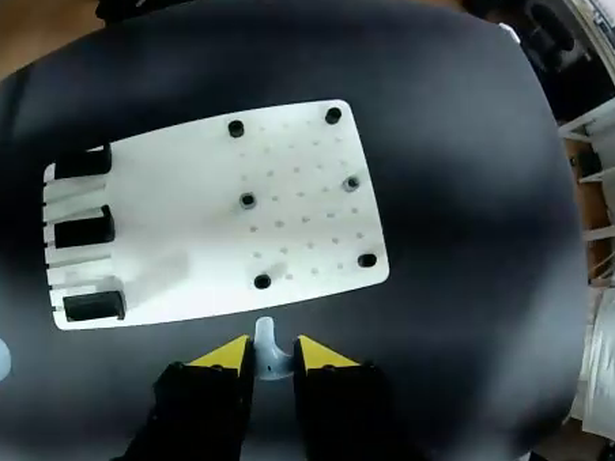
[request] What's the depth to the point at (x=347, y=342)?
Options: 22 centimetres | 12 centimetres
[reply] 22 centimetres
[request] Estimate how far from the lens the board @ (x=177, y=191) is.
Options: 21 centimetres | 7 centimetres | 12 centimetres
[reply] 21 centimetres
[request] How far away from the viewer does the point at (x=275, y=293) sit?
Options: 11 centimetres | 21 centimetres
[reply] 21 centimetres
